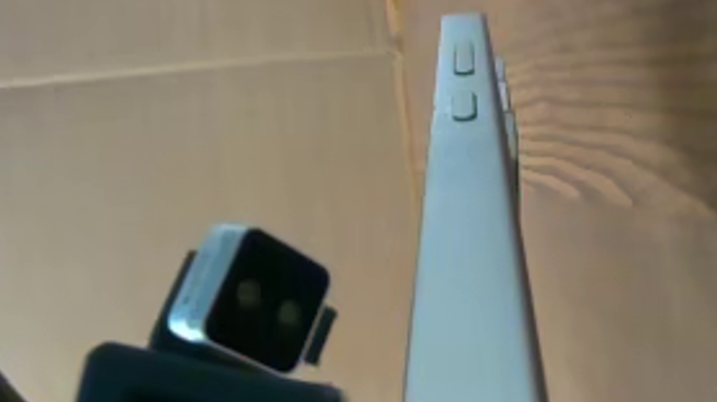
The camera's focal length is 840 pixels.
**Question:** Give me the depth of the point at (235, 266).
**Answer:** 273 millimeters

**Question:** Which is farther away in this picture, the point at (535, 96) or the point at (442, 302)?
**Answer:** the point at (535, 96)

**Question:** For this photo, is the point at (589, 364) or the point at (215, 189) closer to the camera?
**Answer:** the point at (589, 364)

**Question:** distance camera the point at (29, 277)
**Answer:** 846 millimeters

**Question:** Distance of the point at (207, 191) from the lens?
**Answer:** 853 millimeters

